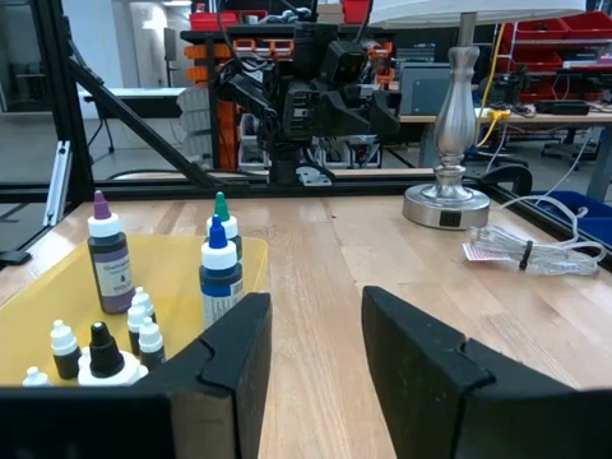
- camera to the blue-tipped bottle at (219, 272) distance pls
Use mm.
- 279 mm
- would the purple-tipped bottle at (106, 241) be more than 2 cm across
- Yes
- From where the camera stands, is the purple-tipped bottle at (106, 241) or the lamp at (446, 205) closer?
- The purple-tipped bottle
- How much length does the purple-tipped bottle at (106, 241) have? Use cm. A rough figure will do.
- 12 cm
